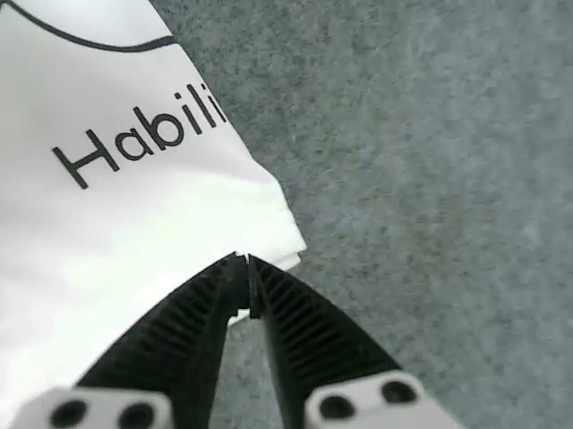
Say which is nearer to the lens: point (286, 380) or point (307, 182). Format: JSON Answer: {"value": "point (286, 380)"}
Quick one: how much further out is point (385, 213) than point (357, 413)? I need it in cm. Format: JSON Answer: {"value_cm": 14.7}
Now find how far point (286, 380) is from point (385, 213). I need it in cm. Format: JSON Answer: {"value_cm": 14.9}
